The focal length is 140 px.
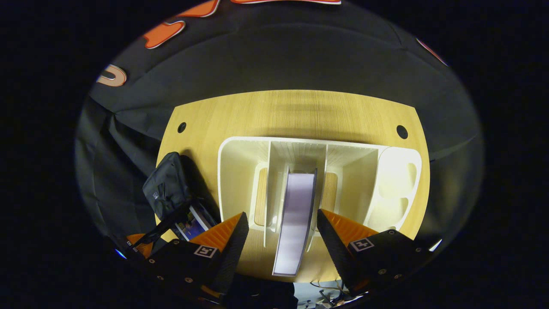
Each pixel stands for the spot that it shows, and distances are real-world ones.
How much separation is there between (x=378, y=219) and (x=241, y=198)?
29.3 centimetres

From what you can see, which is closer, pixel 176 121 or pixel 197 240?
pixel 197 240

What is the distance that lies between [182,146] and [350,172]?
57.4 cm

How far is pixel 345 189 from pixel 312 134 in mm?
188

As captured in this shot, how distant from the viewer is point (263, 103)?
415 millimetres

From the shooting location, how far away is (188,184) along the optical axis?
333 millimetres

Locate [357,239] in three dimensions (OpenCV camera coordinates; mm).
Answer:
(61, 69, 72)

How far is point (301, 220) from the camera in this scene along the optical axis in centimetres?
11.6

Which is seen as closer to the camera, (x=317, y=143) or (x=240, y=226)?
(x=240, y=226)

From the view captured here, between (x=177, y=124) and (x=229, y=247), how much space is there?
2.105 ft

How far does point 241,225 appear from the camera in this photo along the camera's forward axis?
0.123m

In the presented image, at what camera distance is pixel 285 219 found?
0.120m

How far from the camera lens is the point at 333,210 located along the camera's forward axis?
0.310 meters

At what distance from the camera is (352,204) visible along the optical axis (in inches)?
9.43

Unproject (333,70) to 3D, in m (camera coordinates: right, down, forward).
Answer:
(0.135, -0.230, 0.233)

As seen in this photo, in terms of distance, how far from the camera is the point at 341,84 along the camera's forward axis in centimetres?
29.9

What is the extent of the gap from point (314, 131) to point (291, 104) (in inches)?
4.87

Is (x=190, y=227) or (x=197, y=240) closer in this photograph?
(x=197, y=240)

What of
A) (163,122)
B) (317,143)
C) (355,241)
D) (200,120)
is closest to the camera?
(355,241)

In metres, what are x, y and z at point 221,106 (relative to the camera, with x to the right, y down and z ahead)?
(-0.203, -0.218, 0.451)

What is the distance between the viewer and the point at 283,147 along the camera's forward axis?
0.212m

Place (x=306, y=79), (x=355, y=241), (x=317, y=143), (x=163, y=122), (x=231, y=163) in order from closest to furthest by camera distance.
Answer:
(x=355, y=241), (x=317, y=143), (x=231, y=163), (x=306, y=79), (x=163, y=122)

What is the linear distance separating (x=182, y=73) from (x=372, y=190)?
51.9 centimetres
